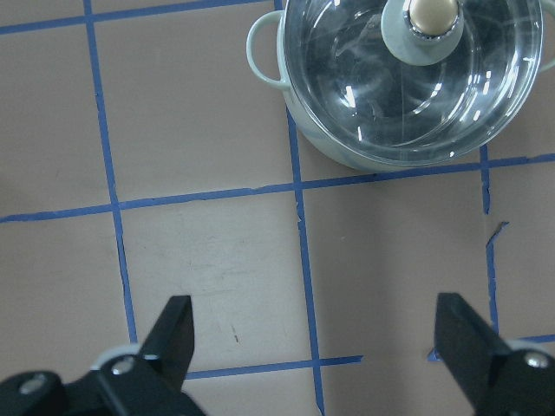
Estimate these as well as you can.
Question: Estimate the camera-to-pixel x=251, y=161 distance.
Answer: 51.7 centimetres

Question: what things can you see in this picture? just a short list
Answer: lidded pot, blue tape lines, black gripper fingers

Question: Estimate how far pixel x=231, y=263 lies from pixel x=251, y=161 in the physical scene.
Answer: 13.5 centimetres

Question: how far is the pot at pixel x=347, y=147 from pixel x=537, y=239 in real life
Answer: 31.7 centimetres

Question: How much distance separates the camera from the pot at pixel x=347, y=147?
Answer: 38.0 centimetres

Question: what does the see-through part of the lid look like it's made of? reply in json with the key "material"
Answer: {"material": "glass"}

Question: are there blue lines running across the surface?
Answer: yes, there are

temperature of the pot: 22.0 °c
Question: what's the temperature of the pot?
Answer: the pot's temperature is 22.0 °c.

